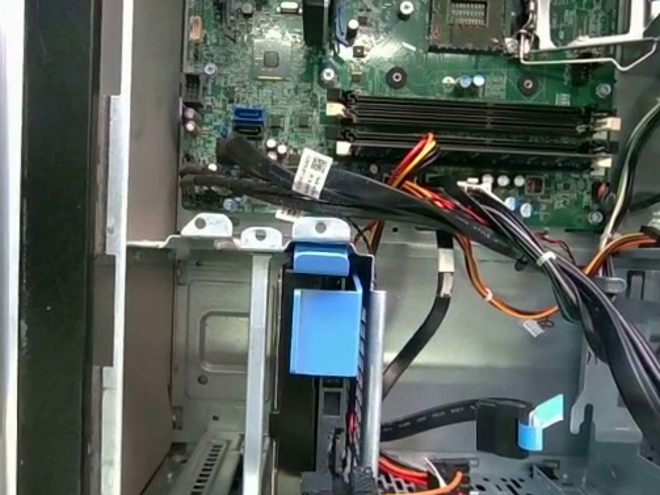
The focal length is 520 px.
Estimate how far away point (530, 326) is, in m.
0.313
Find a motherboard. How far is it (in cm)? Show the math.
Pixel: (344, 57)
Edge pixels: (184, 81), (613, 96)
Size in pixels = √((613 - 184)² + (96 - 81)²) = 429 px
Physical size ≈ 24.2 cm
Depth = focal length · physical size / size in pixels = 520 · 24.2 / 429 = 29.3 cm
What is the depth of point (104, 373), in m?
0.148
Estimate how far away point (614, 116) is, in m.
0.282
